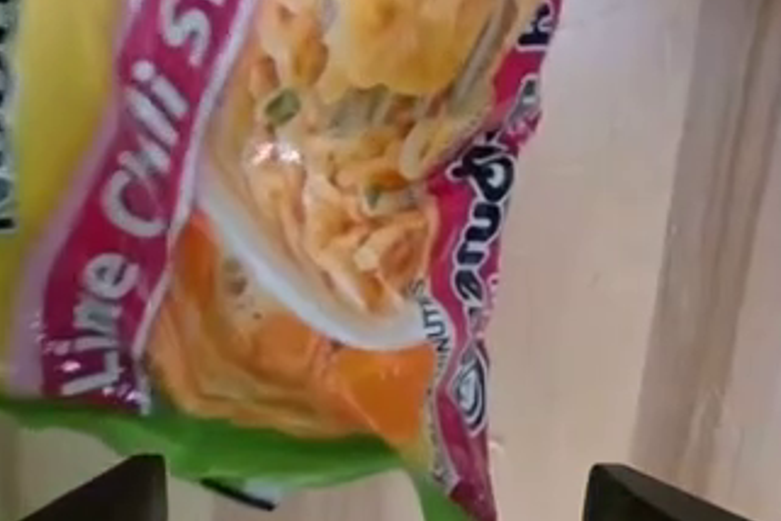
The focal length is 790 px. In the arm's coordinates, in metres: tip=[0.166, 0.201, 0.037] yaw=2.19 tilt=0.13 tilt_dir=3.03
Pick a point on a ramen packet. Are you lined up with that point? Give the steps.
Ramen packet: at (173, 120)
Going straight down, the gripper lands at: (371, 459)
Gap right in the image ≈ -0.027 m
Gap up in the image ≈ 0.050 m
Image right, in the arm's axes = (cos(yaw), sin(yaw)) = (cos(2.19), sin(2.19)) = (-0.580, 0.814)
Image up, in the arm's axes = (-sin(yaw), cos(yaw)) = (-0.814, -0.580)
Move = gap right × image right + gap up × image up = -0.027 × (-0.580, 0.814) + 0.050 × (-0.814, -0.580) = (-0.025, -0.051) m
Target = tip + move = (0.166, 0.201) + (-0.025, -0.051) = (0.141, 0.150) m
Length of the move = √((-0.025)² + (-0.051)²) = 0.057 m
Lined up (within 0.02 m)? 0.057 ≥ 0.02, so no
